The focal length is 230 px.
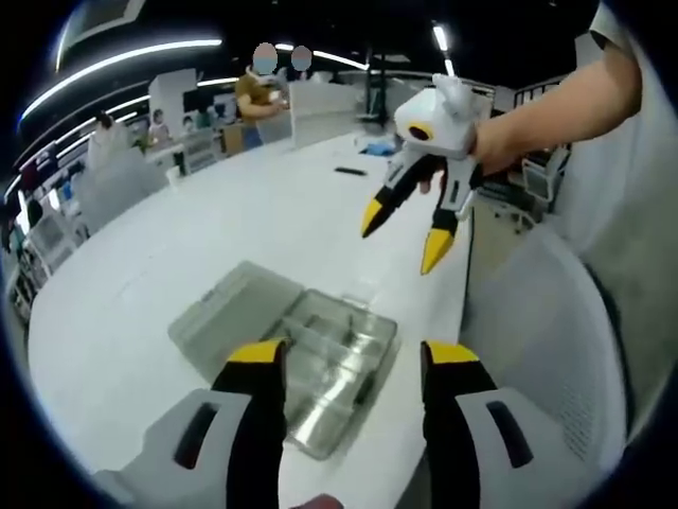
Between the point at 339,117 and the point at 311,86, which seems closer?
the point at 311,86

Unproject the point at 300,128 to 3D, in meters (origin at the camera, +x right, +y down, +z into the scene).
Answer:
(-0.259, -0.621, 1.056)

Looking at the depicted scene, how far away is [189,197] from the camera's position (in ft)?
2.073

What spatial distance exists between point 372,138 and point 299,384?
1280mm

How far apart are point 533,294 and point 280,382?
26.5 cm

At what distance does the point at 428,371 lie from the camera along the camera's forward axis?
0.079m

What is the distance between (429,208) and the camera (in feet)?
1.781

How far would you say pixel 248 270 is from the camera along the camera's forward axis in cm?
31.4

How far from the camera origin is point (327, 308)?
0.264 metres

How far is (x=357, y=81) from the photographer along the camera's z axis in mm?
4070

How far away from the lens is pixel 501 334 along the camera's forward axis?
0.214m

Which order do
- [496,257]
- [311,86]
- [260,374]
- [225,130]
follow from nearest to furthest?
[260,374], [311,86], [496,257], [225,130]

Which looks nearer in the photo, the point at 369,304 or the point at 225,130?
the point at 369,304

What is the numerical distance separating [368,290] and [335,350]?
0.127 metres

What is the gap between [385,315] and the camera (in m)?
0.291

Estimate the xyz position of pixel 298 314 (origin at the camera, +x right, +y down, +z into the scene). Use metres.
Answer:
(-0.061, 0.081, 0.255)

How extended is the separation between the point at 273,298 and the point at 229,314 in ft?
0.228

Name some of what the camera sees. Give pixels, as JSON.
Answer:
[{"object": "box", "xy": [337, 355]}]
